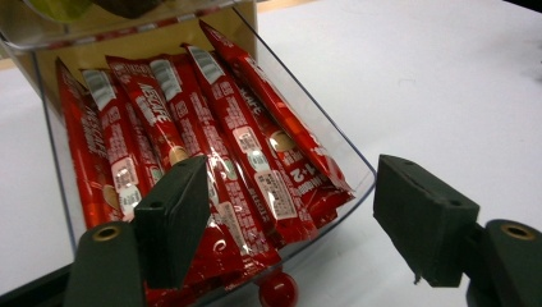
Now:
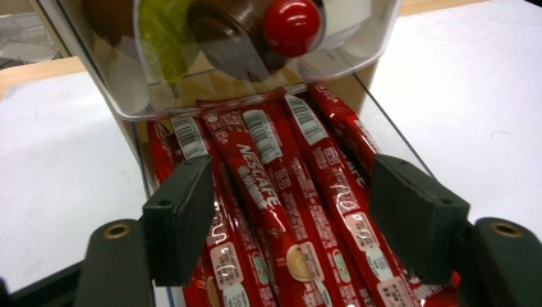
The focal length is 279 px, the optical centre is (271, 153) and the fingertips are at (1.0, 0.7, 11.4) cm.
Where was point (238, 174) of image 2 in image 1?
[136, 104]
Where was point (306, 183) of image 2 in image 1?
[201, 110]
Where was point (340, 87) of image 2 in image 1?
[231, 29]
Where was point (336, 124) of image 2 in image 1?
[232, 64]
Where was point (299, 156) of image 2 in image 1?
[198, 91]
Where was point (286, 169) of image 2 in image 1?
[185, 101]
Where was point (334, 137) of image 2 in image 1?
[230, 75]
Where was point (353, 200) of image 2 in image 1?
[241, 118]
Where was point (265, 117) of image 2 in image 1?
[168, 63]
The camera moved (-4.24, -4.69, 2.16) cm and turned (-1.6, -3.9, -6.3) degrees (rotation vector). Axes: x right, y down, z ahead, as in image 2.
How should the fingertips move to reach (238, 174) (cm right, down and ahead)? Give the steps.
Same point in image 1: (136, 104)
Lens distortion: small
With the camera's turn undone = (136, 104) rotated by (1.6, 3.9, 6.3) degrees = (164, 84)
Parallax in y = 84 − 174 = -90 px
Pixels from centre = 84 − 153 = -69 px
Depth = (focal length × move down − pixels from centre × move ahead) ÷ parallax = (279 × (-4.69) − (-69) × 2.16) ÷ (-90) = (-1308.51 − (-149.04)) ÷ (-90) = -1159.47 ÷ (-90) = 12.9 cm
Right of the camera = (x − centre x) × depth ÷ focal length = (238 − 271) × 12.9 ÷ 279 = -1.5 cm
Down from the camera = (y − centre y) × depth ÷ focal length = (174 − 153) × 12.9 ÷ 279 = 1.0 cm
From the fingertips = (right, down, depth) − fingertips = (-1.5, 1.0, 12.9) − (1.0, 0.7, 11.4) = (-2.5, 0.3, 1.5) cm
Would closing now pinch that exact spot? maybe
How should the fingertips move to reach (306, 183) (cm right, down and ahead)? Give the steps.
Same point in image 1: (201, 110)
Lens distortion: small
With the camera's turn undone = (201, 110) rotated by (1.6, 3.9, 6.3) degrees = (226, 96)
Parallax in y = 96 − 183 = -87 px
Pixels from centre = 96 − 153 = -57 px
Depth = (focal length × move down − pixels from centre × move ahead) ÷ parallax = (279 × (-4.69) − (-57) × 2.16) ÷ (-87) = (-1308.51 − (-123.12)) ÷ (-87) = -1185.39 ÷ (-87) = 13.6 cm
Right of the camera = (x − centre x) × depth ÷ focal length = (306 − 271) × 13.6 ÷ 279 = 1.7 cm
Down from the camera = (y − centre y) × depth ÷ focal length = (183 − 153) × 13.6 ÷ 279 = 1.5 cm
From the fingertips = (right, down, depth) − fingertips = (1.7, 1.5, 13.6) − (1.0, 0.7, 11.4) = (0.7, 0.8, 2.2) cm
Would closing now pinch that exact spot? no
